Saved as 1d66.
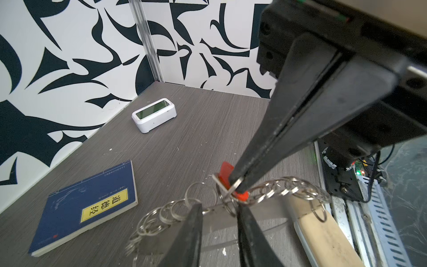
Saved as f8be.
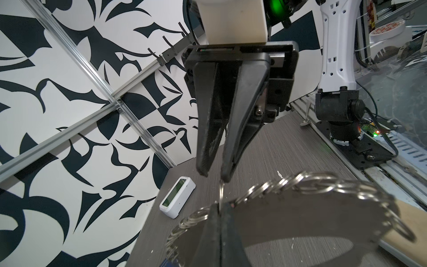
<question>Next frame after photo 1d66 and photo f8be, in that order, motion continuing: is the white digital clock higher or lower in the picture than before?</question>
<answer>lower</answer>
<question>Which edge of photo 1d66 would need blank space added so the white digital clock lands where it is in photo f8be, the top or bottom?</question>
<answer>top</answer>
